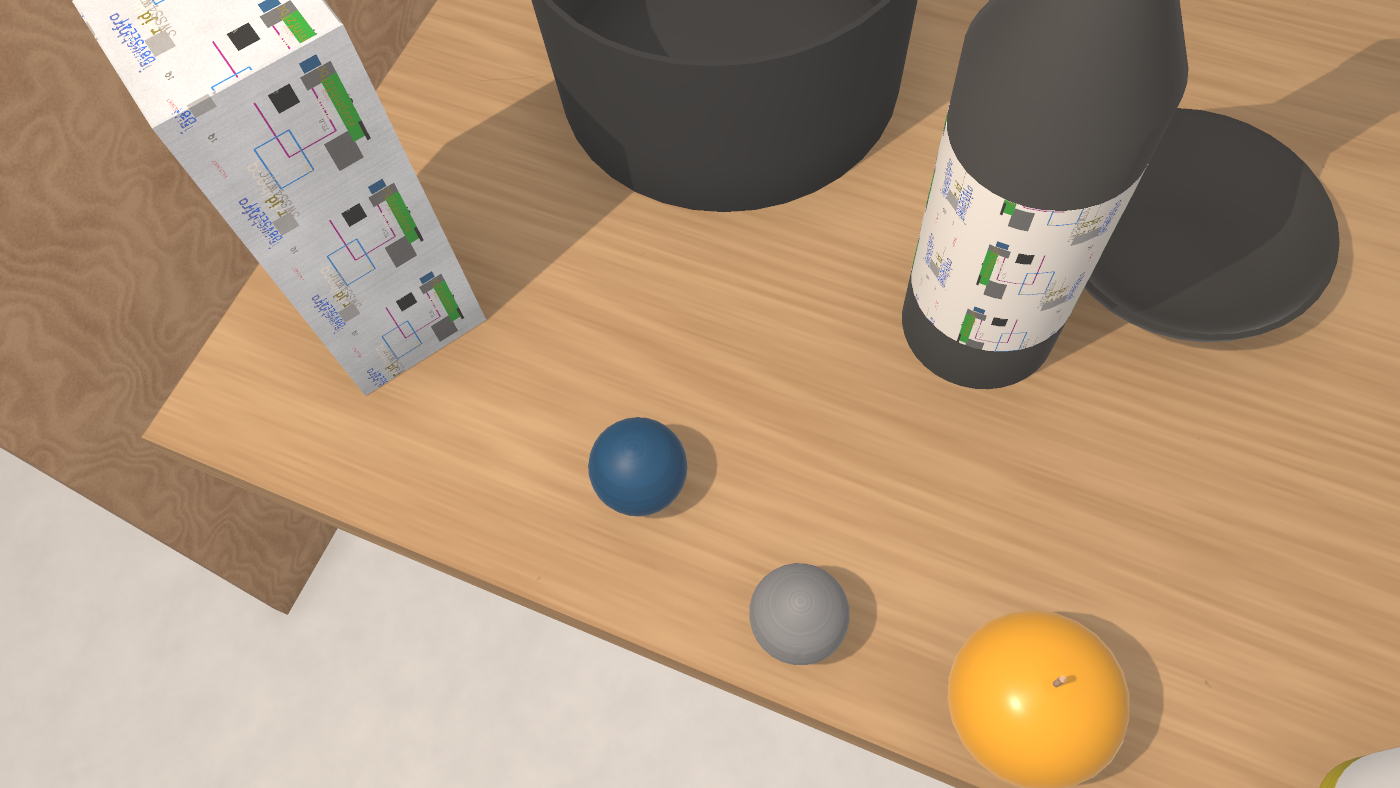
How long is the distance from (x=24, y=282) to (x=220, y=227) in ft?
0.637

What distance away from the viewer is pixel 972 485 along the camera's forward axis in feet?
1.652

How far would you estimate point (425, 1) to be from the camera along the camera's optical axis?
43.81 inches

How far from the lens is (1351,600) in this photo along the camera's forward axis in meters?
0.471

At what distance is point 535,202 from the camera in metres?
0.586

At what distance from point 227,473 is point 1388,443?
553 mm

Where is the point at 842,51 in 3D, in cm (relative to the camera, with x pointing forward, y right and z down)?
(48.5, 6.4, -15.4)

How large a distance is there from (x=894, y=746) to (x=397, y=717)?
35.14 inches

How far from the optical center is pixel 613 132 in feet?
1.785

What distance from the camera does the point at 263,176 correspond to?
15.60 inches

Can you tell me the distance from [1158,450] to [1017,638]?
0.480 feet

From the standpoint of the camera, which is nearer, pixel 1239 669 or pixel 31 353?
pixel 1239 669

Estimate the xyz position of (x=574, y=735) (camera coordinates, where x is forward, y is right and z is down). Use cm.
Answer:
(119.3, -13.9, 37.8)

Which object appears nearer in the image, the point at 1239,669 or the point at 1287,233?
the point at 1239,669

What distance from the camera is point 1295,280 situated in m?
0.519

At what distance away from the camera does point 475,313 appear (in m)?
0.545

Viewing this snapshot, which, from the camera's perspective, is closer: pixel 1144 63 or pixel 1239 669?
pixel 1144 63

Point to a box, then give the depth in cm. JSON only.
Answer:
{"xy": [297, 167], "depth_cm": 40.3}
